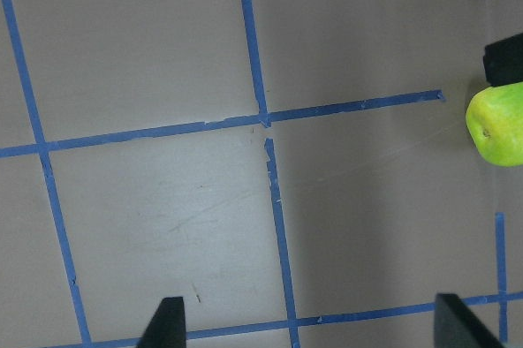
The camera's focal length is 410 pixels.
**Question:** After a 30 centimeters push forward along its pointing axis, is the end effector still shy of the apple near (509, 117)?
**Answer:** nope

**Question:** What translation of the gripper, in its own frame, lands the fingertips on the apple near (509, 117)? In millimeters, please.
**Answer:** right 197, up 69, forward 220

